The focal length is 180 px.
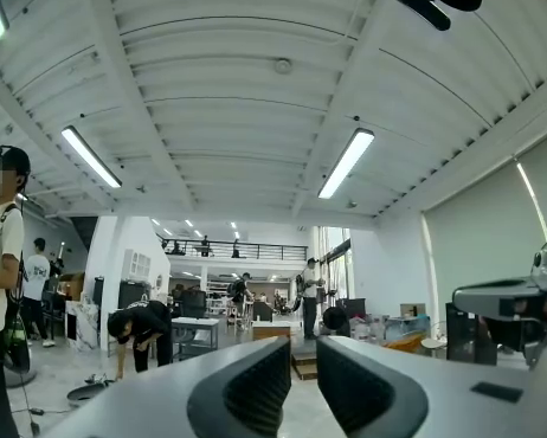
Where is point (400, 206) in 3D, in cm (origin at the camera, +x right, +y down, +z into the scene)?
(240.3, -30.7, 291.5)

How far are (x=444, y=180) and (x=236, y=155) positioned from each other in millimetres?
3033

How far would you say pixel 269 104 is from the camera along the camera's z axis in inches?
65.64

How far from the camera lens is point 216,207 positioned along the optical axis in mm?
3469

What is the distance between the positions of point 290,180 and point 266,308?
88.11 inches

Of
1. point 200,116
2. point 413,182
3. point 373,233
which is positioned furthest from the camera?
point 373,233

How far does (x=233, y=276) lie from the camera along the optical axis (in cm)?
569.4

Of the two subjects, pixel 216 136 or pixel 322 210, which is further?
pixel 322 210

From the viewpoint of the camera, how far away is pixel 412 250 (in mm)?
2595

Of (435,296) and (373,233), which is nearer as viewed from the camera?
(435,296)

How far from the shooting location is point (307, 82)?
1414 millimetres

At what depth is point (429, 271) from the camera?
2.211m

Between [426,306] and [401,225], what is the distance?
5.138 ft

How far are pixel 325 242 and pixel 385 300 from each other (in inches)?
125.02

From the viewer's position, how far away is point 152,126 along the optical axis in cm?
179.6

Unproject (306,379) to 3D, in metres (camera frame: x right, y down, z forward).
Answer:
(0.387, 2.211, 1.850)

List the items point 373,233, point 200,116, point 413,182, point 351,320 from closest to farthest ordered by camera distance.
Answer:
point 200,116, point 413,182, point 351,320, point 373,233

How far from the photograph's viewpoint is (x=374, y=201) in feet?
10.276

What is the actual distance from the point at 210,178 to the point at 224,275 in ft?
12.625

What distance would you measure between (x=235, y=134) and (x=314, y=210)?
217.6 cm

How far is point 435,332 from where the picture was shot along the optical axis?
1677 mm

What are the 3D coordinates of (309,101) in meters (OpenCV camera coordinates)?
(0.314, -1.153, 1.586)

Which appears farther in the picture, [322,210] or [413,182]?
[322,210]
